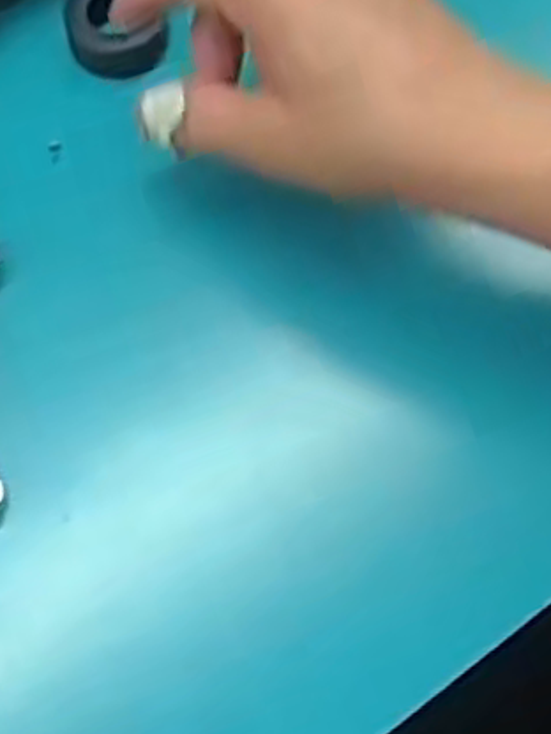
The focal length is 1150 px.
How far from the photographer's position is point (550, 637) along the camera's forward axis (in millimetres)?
556

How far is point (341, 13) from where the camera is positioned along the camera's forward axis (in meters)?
0.34

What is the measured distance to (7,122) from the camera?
433 mm

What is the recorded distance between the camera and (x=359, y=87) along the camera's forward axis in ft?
1.10

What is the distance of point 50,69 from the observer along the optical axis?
442mm

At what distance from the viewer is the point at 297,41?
34.0cm

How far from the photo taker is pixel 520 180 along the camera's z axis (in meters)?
0.33

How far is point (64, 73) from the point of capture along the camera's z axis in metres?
0.44

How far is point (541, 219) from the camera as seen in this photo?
33.3 centimetres
